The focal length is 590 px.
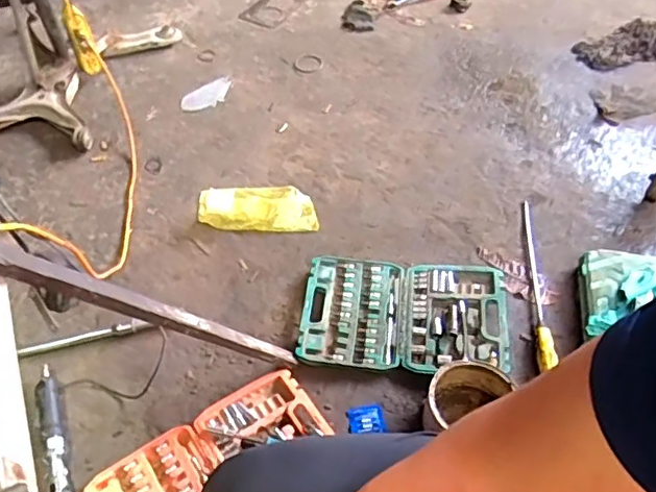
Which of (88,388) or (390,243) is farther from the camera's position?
(390,243)

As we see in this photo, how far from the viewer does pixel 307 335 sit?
3.721ft

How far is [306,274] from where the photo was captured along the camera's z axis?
49.31 inches

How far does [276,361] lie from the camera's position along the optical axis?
3.414ft

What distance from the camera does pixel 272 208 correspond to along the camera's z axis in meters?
1.349

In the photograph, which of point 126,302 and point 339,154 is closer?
point 126,302

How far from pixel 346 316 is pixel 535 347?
373 millimetres

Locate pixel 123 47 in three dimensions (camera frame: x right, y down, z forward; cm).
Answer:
(-61.9, -59.9, 181.9)

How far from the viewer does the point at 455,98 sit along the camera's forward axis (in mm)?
1660

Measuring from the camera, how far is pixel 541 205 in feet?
4.607

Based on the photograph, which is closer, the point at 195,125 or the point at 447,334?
the point at 447,334

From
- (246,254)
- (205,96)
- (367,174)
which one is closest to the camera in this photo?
(246,254)

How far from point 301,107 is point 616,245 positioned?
2.851 feet

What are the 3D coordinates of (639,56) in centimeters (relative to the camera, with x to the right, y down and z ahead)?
(89.4, -54.0, 173.3)

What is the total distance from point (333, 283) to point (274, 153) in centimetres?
46.0

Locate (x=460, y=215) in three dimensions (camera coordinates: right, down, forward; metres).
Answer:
(0.309, -0.070, 1.390)

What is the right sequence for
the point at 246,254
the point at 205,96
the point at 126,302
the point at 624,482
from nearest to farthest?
the point at 624,482 → the point at 126,302 → the point at 246,254 → the point at 205,96

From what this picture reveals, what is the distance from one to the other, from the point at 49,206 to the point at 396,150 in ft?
2.859

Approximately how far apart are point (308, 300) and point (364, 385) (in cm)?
21.0

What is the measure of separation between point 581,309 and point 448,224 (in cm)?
33.9

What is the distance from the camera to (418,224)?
4.482 feet

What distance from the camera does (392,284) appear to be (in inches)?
48.06

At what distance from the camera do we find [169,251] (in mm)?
1306
